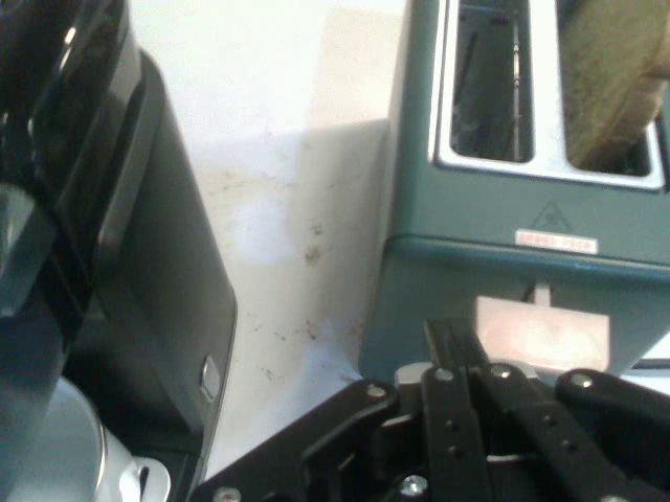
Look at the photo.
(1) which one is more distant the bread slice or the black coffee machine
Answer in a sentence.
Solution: It would be the bread slice.
